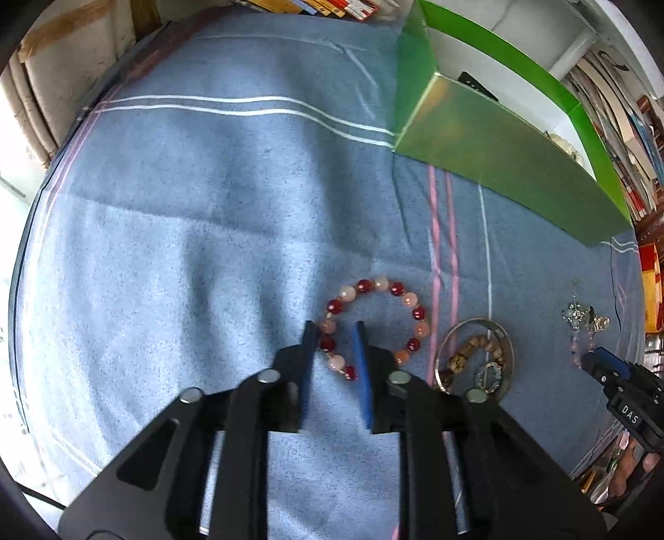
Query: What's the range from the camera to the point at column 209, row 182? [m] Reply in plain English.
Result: The point at column 209, row 182 has a depth from the camera of 0.142 m.
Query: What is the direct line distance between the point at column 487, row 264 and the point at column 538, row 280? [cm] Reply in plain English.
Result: In the real scene, the point at column 487, row 264 and the point at column 538, row 280 are separated by 6.3 cm, point to point.
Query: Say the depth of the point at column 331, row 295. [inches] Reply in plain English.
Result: In camera coordinates, the point at column 331, row 295 has a depth of 5.3 in.
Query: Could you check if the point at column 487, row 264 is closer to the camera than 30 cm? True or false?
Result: True
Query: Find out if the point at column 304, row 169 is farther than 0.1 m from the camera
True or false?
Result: True
